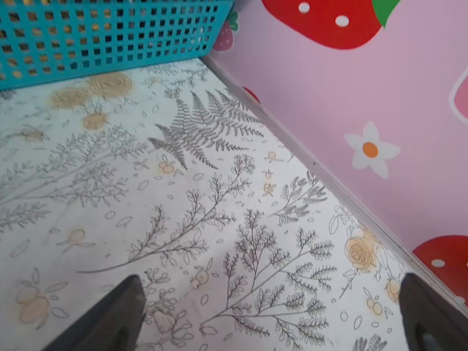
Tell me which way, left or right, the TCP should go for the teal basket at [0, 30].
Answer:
left
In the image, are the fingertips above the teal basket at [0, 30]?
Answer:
no
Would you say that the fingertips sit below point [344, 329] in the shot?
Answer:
no
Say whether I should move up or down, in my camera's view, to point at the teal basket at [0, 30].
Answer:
up
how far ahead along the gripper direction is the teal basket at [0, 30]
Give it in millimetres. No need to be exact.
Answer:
161 millimeters
